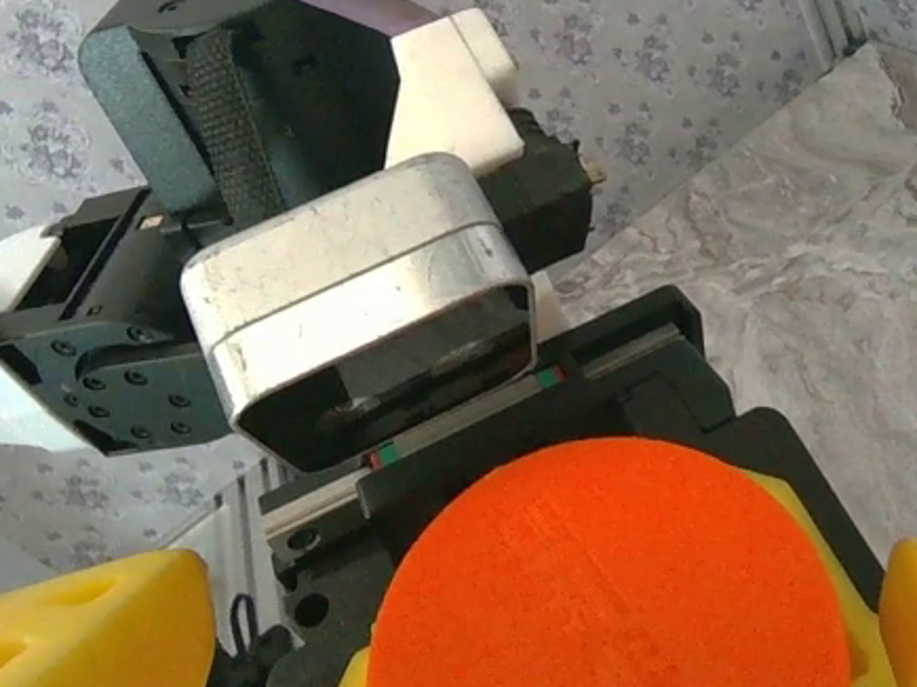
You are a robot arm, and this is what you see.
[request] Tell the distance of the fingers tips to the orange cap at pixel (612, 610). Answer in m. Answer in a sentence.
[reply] Right now, the orange cap at pixel (612, 610) is 0.015 m from the gripper tips.
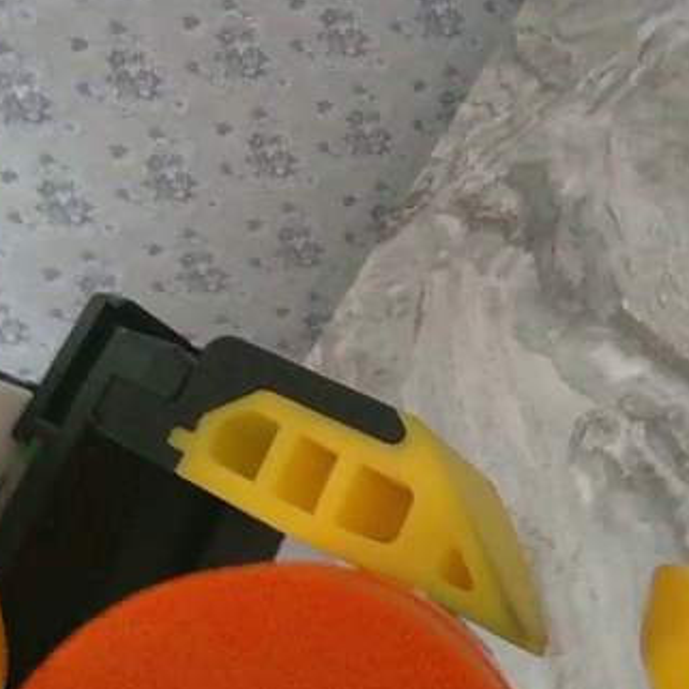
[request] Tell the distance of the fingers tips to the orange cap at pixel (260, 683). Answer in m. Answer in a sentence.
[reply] Right now, the orange cap at pixel (260, 683) is 0.020 m from the gripper tips.
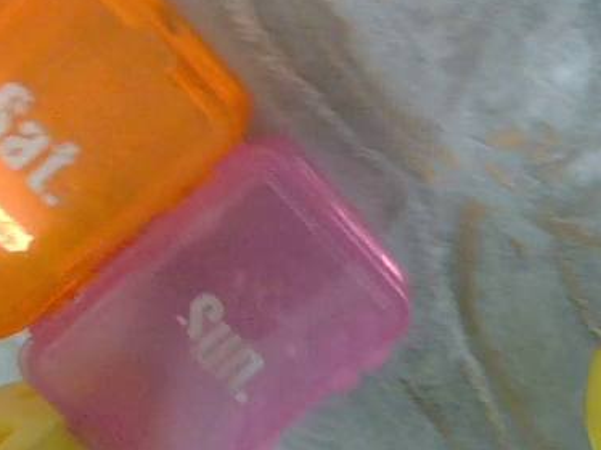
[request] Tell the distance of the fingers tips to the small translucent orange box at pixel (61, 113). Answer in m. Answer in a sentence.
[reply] Right now, the small translucent orange box at pixel (61, 113) is 0.058 m from the gripper tips.
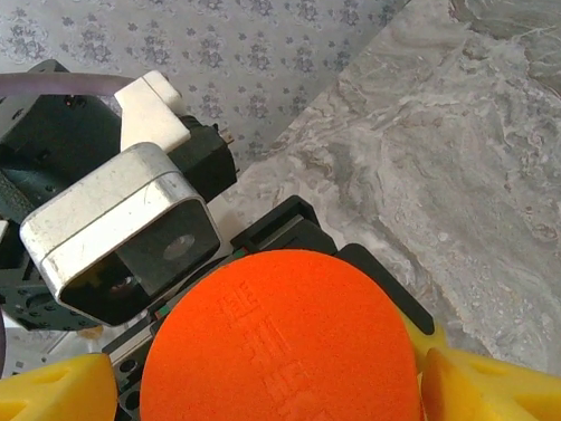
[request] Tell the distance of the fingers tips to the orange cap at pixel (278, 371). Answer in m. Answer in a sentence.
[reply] Right now, the orange cap at pixel (278, 371) is 0.020 m from the gripper tips.
